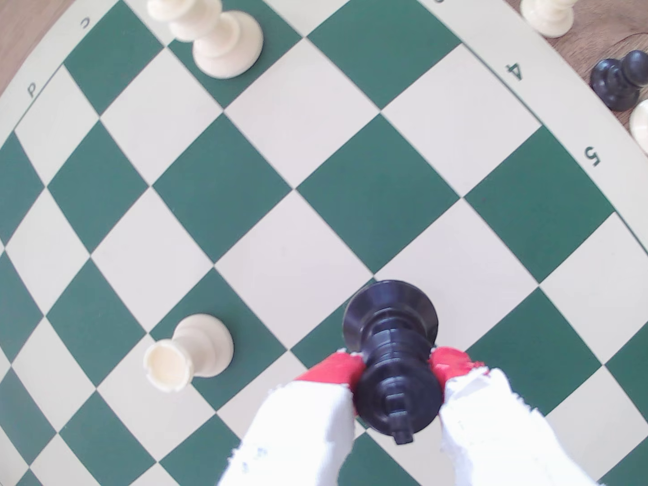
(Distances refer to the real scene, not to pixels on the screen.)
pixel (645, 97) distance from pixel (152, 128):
17 cm
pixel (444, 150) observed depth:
17 cm
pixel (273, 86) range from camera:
18 cm
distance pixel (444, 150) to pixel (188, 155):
9 cm
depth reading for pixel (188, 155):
18 cm
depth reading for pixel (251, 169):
18 cm
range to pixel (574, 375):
17 cm
